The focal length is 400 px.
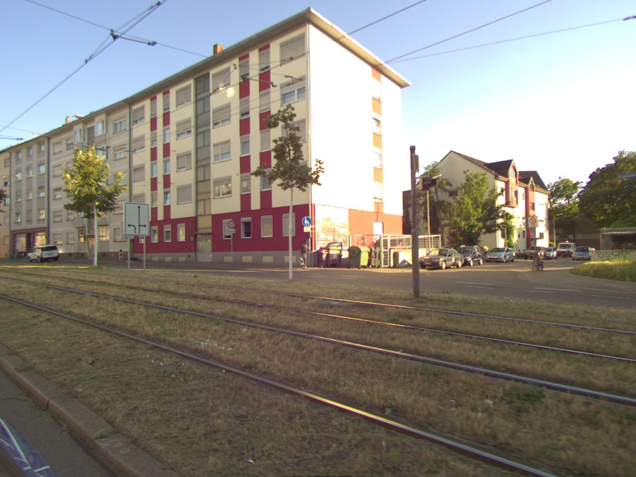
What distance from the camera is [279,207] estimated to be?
27.2 metres

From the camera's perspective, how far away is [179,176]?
3455 centimetres

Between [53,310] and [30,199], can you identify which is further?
[30,199]

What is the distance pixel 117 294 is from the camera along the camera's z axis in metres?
9.94

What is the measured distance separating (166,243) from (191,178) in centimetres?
647

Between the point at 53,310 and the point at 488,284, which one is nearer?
the point at 53,310

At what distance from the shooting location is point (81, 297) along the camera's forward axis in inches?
375

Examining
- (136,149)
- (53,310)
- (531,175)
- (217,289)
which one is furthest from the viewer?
(531,175)

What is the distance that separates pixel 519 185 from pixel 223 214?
46.3 meters

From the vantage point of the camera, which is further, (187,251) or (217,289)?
(187,251)

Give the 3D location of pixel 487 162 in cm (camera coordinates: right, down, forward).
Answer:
(2456, -1069, 5718)

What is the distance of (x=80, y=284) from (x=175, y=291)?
4.00 metres

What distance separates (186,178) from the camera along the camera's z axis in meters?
33.8

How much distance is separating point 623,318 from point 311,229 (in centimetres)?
1994

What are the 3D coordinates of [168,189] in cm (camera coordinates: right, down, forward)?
(-1325, -428, 3547)

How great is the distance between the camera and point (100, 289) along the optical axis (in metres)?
10.8

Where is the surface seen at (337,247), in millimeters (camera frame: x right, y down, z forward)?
(1301, 556, 26152)

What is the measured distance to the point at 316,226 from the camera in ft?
84.4

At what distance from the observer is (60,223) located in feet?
160

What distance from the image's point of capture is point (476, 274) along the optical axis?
19.8 metres

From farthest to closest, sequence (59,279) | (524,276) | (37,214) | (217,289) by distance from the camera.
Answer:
(37,214) → (524,276) → (59,279) → (217,289)

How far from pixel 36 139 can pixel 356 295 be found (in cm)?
5825

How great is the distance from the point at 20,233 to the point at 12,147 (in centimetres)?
1181
